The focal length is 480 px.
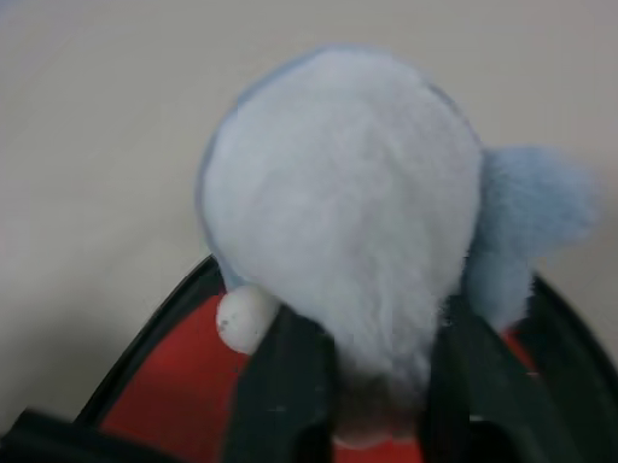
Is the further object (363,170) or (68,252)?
(68,252)

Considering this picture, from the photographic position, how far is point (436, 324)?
6.9 cm

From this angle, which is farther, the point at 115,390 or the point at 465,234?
the point at 115,390

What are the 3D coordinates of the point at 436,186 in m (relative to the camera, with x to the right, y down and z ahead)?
(0.019, -0.007, 0.070)

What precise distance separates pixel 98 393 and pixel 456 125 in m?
0.159

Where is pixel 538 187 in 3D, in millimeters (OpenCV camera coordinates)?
(41, -8, 84)

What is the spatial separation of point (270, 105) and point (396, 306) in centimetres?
3.7

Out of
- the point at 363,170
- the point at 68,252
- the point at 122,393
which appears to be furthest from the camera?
the point at 68,252

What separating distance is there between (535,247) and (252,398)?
0.183 ft

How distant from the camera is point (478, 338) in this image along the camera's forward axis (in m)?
0.066

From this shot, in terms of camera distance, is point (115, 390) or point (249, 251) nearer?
point (249, 251)

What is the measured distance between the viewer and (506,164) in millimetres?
84

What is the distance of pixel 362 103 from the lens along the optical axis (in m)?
0.072

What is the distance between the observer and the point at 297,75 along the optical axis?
78mm

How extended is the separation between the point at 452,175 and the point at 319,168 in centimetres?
2.1

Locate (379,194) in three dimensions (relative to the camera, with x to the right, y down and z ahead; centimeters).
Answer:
(1.0, -0.5, 6.6)

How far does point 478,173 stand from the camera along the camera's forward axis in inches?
3.06

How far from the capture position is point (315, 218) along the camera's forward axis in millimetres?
66

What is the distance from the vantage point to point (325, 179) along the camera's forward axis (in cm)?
6.7

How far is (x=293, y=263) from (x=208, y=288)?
11.6 centimetres

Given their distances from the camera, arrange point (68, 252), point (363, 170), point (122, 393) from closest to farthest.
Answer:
1. point (363, 170)
2. point (122, 393)
3. point (68, 252)

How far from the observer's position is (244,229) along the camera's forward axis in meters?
0.074
